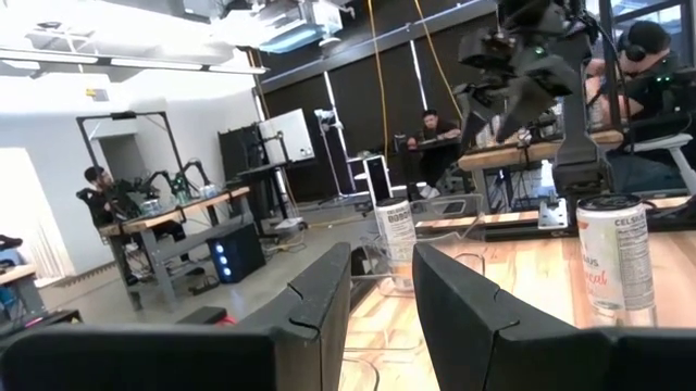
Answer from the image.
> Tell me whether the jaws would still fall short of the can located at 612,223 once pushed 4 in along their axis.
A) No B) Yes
B) Yes
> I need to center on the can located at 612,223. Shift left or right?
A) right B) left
A) right
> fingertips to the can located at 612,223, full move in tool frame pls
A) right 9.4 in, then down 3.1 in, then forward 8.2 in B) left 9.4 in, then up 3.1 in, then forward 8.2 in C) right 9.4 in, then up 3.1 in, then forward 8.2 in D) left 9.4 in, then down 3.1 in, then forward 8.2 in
A) right 9.4 in, then down 3.1 in, then forward 8.2 in
